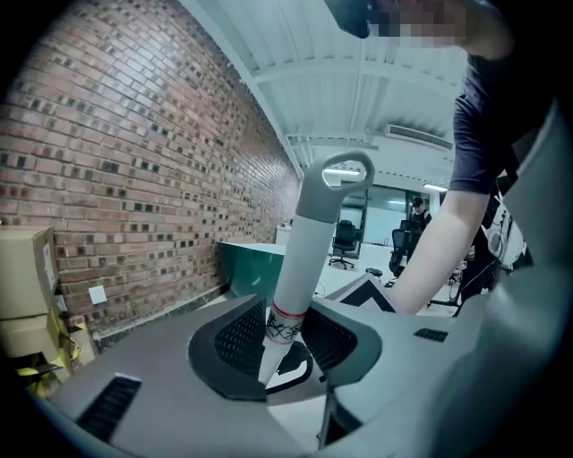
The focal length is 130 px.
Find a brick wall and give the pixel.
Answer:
(135, 162)

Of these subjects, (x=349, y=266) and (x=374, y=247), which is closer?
(x=349, y=266)

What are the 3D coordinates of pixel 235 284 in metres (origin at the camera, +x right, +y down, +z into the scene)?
(-0.443, 0.562, 1.210)

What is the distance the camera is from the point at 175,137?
67.5 centimetres

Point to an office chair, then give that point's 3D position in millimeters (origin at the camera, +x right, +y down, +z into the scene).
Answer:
[345, 240], at (1825, 383, 3671)

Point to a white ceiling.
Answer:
[295,55]

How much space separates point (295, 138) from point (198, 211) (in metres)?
2.81

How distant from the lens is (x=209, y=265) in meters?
1.26

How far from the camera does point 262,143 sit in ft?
5.96

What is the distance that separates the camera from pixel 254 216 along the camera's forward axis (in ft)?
6.54

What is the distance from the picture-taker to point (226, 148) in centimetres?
118.2

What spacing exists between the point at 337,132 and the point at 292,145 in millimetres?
1071

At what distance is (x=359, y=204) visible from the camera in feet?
14.89

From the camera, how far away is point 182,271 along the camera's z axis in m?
0.94

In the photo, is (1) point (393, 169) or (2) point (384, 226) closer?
(1) point (393, 169)

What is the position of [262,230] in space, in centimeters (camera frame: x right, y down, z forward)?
(-33.2, 5.9, 233.6)

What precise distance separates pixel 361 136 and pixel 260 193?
242.5 centimetres

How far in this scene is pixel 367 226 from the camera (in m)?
4.45

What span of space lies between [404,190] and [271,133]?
17.366 ft
